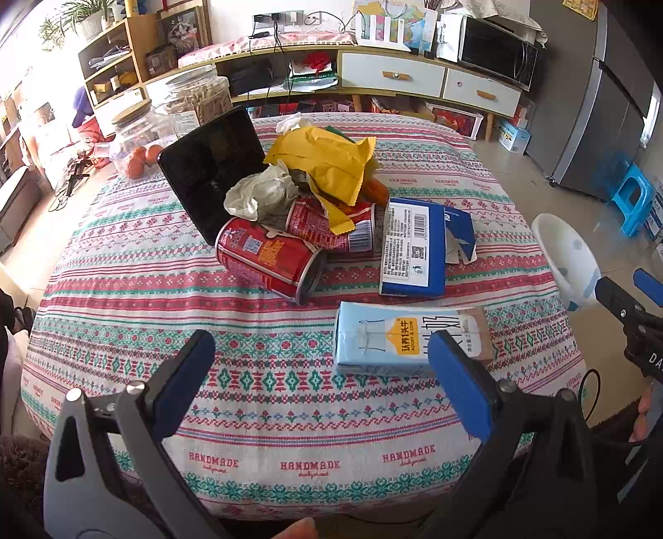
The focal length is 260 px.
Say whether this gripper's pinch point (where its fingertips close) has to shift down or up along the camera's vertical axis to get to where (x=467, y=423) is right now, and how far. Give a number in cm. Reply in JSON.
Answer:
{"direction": "down", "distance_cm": 2.3}

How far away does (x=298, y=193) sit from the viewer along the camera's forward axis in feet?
0.79

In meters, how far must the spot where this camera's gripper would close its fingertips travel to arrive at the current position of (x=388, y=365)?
0.06

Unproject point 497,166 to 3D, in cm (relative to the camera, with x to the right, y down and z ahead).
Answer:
(86.0, -45.9, 95.9)

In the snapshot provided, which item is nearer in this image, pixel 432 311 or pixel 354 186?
pixel 432 311

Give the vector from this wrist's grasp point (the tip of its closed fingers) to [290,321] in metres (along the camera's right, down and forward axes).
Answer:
(-0.025, 0.016, 0.081)

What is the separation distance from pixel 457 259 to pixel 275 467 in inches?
10.00

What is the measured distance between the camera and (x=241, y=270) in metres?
0.20

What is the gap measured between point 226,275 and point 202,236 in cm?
5.1

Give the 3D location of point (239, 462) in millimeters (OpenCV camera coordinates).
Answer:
(-58, 144, 133)

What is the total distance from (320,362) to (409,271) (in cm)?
10.6

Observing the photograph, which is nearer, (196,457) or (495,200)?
(196,457)

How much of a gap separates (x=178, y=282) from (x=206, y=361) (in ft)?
0.54

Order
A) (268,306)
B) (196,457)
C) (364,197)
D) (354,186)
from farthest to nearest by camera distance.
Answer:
(364,197), (354,186), (268,306), (196,457)

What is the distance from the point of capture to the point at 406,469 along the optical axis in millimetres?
129

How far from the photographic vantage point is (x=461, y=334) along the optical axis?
15.8 cm

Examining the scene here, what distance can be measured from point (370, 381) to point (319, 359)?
0.143 feet

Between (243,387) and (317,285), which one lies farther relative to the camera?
(317,285)

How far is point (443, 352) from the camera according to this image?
9.5 centimetres

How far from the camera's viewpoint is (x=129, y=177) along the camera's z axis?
1.175 ft

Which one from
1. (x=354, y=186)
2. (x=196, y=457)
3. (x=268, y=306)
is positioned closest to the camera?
(x=196, y=457)

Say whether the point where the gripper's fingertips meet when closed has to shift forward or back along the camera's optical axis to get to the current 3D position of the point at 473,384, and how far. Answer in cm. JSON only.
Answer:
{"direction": "back", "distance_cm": 6.2}

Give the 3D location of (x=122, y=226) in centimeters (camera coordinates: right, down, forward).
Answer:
(-28.9, -5.0, 28.8)

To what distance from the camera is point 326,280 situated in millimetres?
235

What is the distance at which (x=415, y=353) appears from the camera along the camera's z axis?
153mm

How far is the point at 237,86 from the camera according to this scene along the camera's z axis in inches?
35.87

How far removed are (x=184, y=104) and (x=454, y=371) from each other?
16.85 inches
